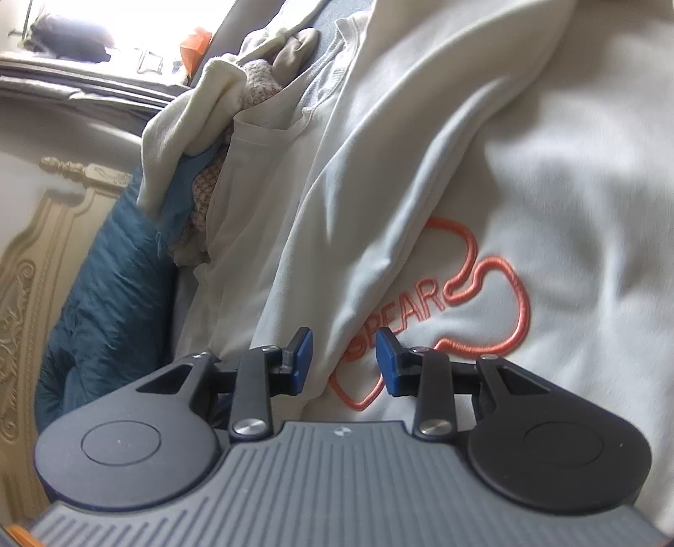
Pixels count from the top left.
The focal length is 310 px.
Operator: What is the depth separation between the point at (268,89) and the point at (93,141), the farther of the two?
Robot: 940 mm
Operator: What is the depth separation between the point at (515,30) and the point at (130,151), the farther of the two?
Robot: 1317 mm
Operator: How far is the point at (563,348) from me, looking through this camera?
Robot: 99 mm
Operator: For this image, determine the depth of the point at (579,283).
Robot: 95 mm
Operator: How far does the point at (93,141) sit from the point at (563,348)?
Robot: 2045 mm
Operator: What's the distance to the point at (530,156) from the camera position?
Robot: 113 mm
